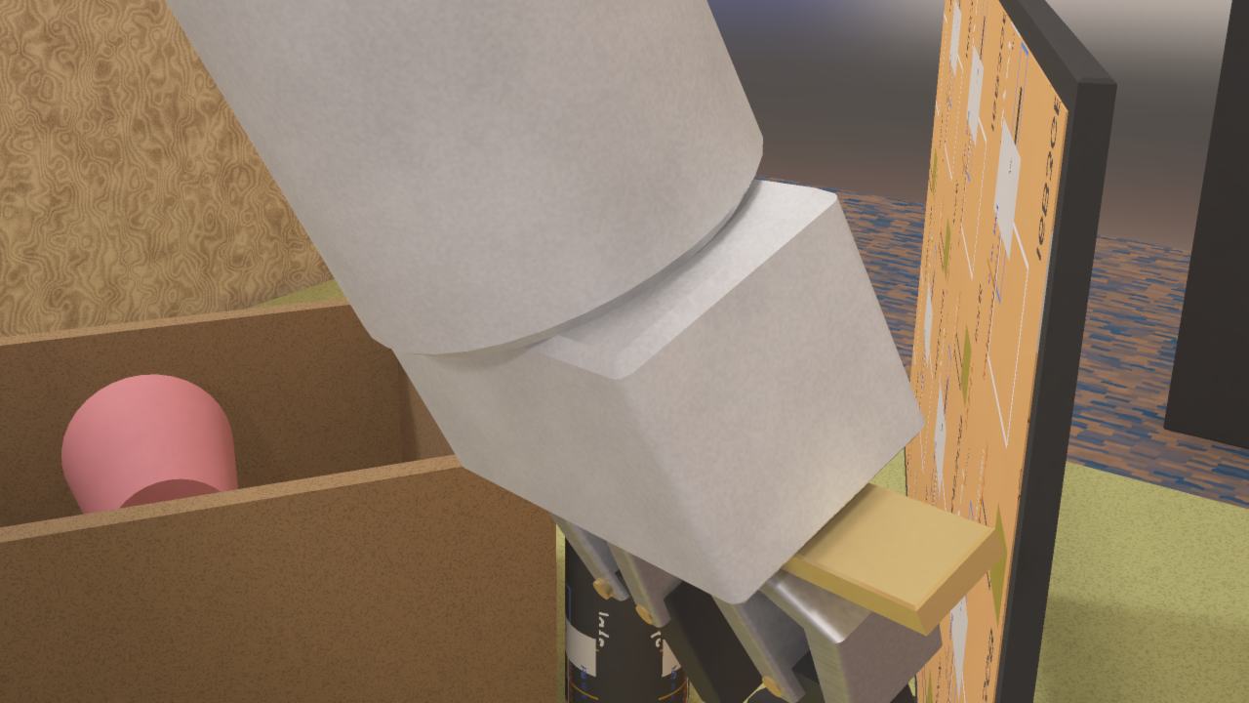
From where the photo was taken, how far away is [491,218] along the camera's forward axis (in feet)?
0.636

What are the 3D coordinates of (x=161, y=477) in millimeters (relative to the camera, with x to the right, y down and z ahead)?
(-220, 60, 688)

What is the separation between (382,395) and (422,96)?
29.44 inches

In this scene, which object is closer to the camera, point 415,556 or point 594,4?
point 594,4

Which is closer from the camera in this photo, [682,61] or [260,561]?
[682,61]

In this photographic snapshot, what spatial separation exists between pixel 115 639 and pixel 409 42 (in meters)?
0.524

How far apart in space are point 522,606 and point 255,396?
0.262m

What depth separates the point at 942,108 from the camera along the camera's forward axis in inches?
29.69

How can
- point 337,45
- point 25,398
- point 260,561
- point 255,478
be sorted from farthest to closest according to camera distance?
point 255,478
point 25,398
point 260,561
point 337,45

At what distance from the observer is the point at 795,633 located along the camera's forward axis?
25.3 centimetres

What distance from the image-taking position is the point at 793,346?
0.211 metres

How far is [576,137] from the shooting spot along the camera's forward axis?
7.54 inches

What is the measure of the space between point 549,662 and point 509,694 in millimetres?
26

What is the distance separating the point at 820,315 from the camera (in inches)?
8.38

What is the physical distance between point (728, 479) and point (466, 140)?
0.201 ft

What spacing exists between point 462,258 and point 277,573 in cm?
49.3

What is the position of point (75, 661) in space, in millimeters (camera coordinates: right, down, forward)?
(-240, 136, 634)

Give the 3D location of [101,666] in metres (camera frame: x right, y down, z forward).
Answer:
(-0.231, 0.139, 0.640)

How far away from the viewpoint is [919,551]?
0.212 m

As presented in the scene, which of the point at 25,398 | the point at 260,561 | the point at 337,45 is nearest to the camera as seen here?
the point at 337,45

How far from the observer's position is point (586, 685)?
0.743m

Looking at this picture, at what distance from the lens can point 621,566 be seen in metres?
0.279
